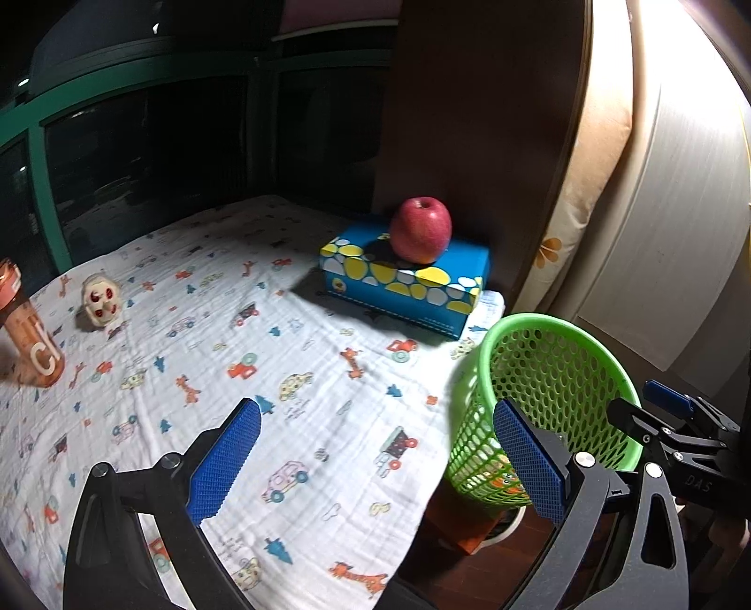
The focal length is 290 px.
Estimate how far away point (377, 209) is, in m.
0.52
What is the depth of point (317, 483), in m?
0.24
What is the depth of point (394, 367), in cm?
35.1
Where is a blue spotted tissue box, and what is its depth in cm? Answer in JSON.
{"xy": [436, 295], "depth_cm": 35.7}
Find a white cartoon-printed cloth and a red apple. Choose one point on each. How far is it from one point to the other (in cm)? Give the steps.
White cartoon-printed cloth: pixel (228, 312), depth: about 40.4 cm
Red apple: pixel (421, 225), depth: about 33.4 cm
Offset across the image: about 29.9 cm
Depth offset = 40.4 - 33.4 = 7.0 cm
Distance = sqrt(offset across the image^2 + depth offset^2) = sqrt(29.9^2 + 7.0^2) = 30.7 cm
